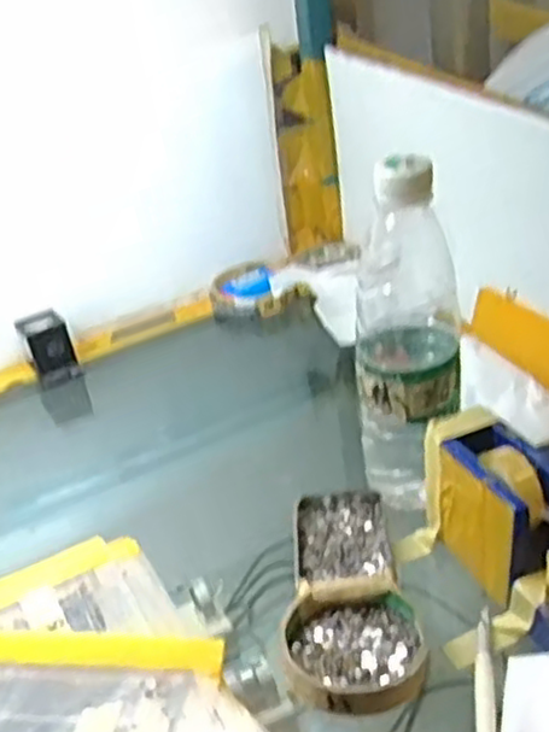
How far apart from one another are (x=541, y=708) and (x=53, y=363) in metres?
0.550

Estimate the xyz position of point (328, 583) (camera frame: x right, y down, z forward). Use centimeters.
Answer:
(3.3, 13.0, 49.1)

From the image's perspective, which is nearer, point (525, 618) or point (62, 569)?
point (525, 618)

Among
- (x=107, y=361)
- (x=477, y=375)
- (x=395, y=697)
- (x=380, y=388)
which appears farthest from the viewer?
(x=107, y=361)

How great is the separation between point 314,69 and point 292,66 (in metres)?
0.024

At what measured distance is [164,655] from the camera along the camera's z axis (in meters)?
0.477

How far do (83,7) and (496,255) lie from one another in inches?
17.95

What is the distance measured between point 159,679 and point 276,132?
622 millimetres

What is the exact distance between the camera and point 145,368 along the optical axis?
89.8 centimetres

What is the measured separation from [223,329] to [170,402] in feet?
0.318

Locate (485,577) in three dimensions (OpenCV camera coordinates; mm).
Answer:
(127, 127, 490)

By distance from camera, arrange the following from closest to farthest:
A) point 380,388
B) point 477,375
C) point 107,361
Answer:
point 380,388, point 477,375, point 107,361

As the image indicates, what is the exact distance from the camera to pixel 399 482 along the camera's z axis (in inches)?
22.92

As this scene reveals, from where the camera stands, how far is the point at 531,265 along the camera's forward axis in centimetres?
68.9

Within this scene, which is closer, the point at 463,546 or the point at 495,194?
the point at 463,546

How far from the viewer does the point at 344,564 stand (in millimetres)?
530

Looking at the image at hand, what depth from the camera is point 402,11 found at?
1.070 m

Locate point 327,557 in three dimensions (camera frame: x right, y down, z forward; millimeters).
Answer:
(35, 126, 537)

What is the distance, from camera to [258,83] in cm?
87.7

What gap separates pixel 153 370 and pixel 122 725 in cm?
50.1

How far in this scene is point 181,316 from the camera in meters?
0.892

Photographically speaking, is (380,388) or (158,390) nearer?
(380,388)

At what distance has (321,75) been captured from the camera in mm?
873
